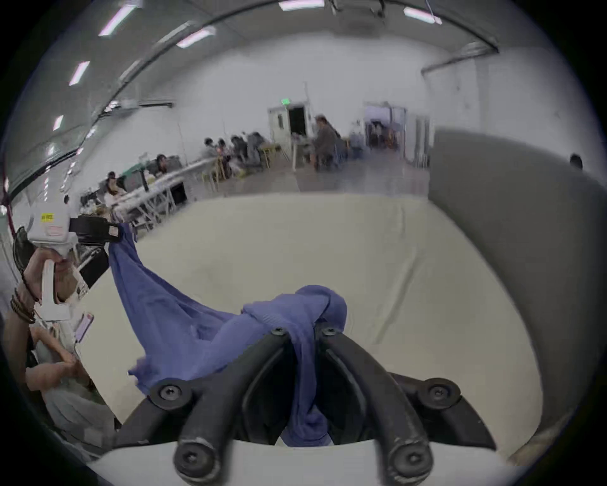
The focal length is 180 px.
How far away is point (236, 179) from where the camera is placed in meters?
4.49

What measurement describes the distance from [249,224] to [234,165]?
4.21 meters

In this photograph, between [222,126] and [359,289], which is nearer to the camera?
[359,289]

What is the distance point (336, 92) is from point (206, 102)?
521.7 centimetres

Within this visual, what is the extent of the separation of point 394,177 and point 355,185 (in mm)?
1314

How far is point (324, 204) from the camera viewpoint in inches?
41.04

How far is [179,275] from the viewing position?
59.9cm

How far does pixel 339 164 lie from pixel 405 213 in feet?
13.85

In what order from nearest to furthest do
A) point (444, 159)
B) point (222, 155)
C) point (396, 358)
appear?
point (396, 358) < point (444, 159) < point (222, 155)

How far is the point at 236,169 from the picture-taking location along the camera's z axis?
4.33 metres

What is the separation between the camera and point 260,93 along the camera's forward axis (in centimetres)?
504.4

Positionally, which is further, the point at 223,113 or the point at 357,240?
the point at 223,113

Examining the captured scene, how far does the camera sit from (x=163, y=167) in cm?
219.1

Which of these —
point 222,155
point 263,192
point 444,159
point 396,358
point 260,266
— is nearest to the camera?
point 396,358

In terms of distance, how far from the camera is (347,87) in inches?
183.27

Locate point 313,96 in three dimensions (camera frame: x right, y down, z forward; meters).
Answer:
(0.345, -5.233, 4.996)

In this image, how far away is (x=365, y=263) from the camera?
587mm

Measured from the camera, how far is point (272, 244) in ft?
2.38

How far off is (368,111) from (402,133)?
61.16 inches

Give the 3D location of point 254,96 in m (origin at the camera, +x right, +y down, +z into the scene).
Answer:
(-1.830, -5.502, 5.105)

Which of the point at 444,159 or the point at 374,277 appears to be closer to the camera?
the point at 374,277

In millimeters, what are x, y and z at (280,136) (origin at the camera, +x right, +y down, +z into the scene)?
(-881, -4049, 6030)

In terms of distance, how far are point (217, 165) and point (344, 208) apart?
179.54 inches
